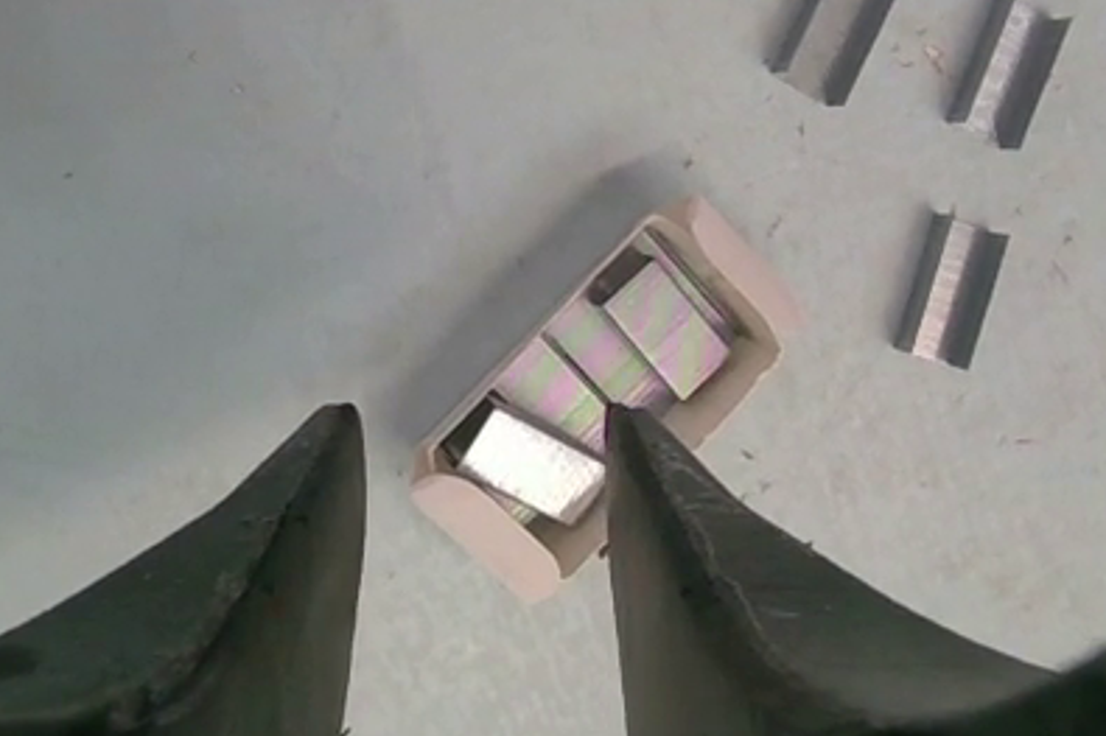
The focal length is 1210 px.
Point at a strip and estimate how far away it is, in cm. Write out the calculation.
Location: (961, 261)
Endpoints: (930, 360), (971, 226)
Span in pixels = √((971 - 930)² + (360 - 226)²) = 140 px
Physical span ≈ 2.6 cm
Depth = focal length · physical span / span in pixels = 1210 · 2.6 / 140 = 22.5 cm
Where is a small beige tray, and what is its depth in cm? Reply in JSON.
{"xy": [541, 549], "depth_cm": 18.8}
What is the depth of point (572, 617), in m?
0.213
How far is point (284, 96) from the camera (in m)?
0.192
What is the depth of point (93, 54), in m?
0.184
